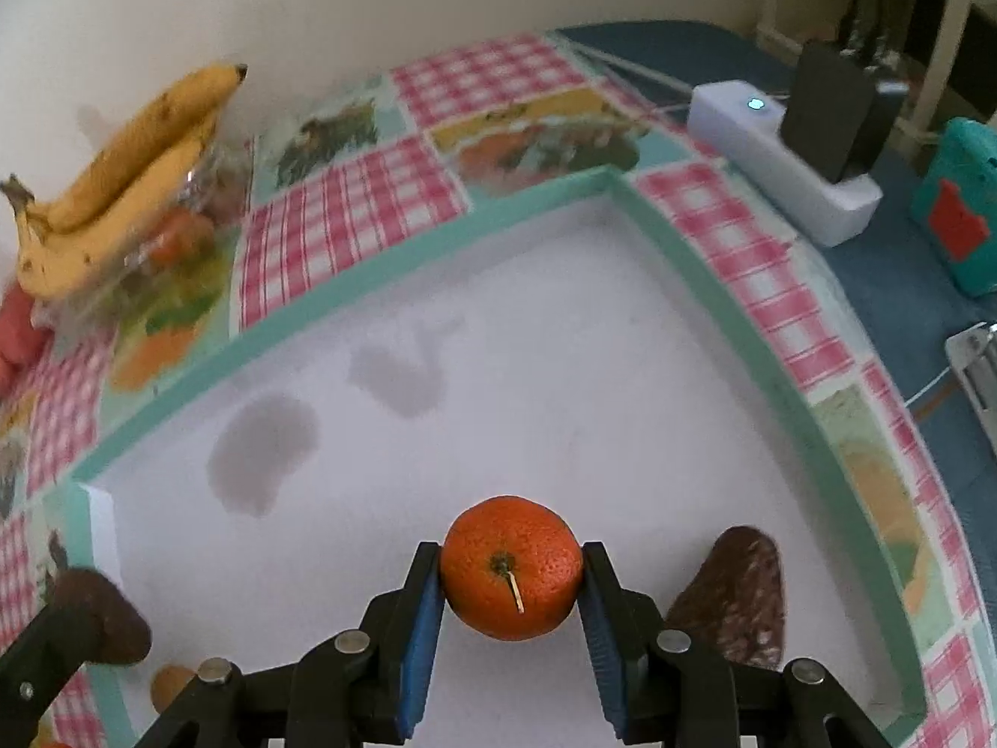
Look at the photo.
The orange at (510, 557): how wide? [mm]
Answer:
34 mm
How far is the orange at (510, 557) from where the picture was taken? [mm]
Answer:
103 mm
